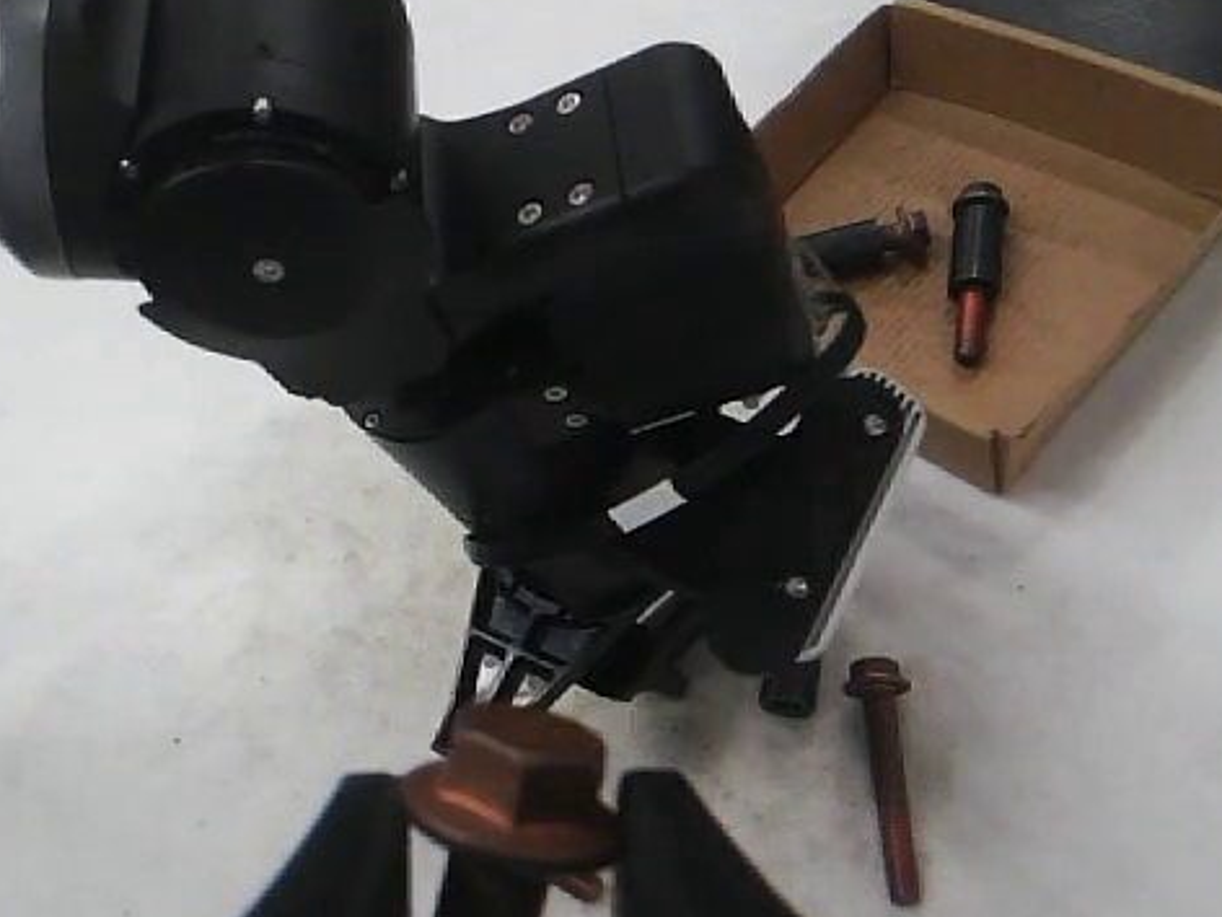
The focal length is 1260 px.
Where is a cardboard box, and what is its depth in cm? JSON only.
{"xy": [1132, 257], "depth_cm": 46.2}
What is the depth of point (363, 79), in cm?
23.2
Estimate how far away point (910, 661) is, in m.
0.417
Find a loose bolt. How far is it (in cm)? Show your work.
Location: (884, 778)
Edge pixels: (876, 656), (888, 897)
Apparent span = sqrt((888 - 876)**2 + (897 - 656)**2) = 241 px
True span ~ 7.3 cm
Distance = focal length * true span / apparent span = 1260 * 7.3 / 241 = 38.2 cm
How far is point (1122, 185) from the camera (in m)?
0.478
